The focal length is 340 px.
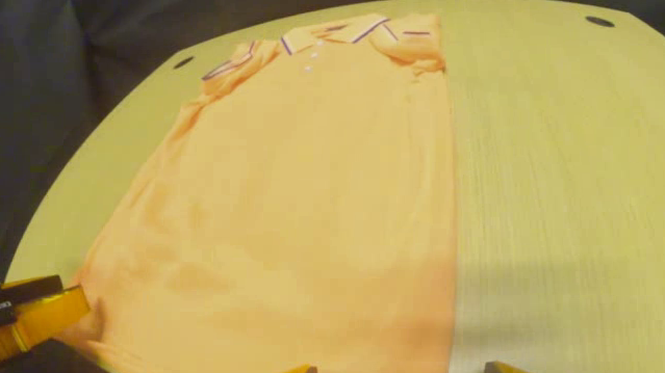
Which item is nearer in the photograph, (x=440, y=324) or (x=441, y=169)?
(x=440, y=324)

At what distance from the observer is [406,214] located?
210mm

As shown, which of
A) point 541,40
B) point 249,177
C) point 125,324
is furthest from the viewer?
point 541,40

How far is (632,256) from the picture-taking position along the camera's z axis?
134mm

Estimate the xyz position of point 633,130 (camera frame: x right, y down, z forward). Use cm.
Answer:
(25.2, -6.9, 19.8)

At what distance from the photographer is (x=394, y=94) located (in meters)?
0.313

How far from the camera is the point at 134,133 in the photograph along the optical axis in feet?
1.572

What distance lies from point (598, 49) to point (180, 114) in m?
0.557

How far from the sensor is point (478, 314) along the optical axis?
149mm

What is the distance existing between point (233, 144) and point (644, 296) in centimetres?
36.7

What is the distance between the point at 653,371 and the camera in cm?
8.3

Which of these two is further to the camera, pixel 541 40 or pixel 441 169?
pixel 541 40

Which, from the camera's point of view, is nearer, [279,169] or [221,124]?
[279,169]

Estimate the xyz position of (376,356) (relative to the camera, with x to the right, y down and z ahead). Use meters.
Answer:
(0.019, 0.099, 0.149)

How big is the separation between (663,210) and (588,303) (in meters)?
0.107

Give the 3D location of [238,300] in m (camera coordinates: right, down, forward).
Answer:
(-0.064, 0.081, 0.199)

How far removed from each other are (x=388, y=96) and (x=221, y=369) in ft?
0.964

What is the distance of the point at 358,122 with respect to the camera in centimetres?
29.6

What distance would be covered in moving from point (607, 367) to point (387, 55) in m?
0.400

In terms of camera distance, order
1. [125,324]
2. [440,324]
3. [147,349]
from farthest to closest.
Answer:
[125,324], [147,349], [440,324]

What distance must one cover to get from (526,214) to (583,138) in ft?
0.347

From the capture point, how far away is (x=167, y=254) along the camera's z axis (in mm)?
249

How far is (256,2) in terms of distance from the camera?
0.679 meters
